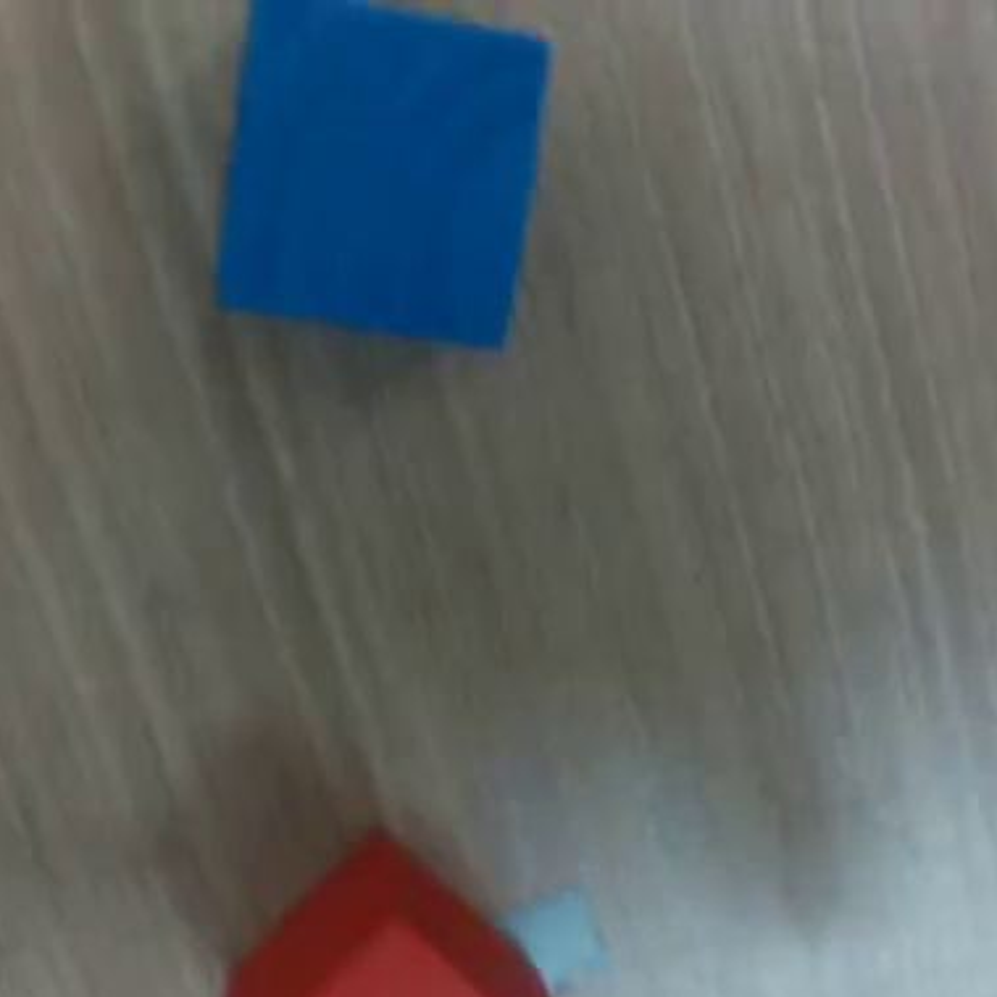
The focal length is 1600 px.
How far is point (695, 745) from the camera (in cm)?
17.7
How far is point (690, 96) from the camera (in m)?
0.160
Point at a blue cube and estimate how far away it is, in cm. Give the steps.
Position in the image: (382, 172)
Edges: (234, 148), (529, 190)
Apparent size = √((529 - 234)² + (190 - 148)²) = 298 px
Actual size ≈ 2.5 cm
Depth = focal length × actual size / apparent size = 1600 × 2.5 / 298 = 13.4 cm
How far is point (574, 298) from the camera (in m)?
0.164
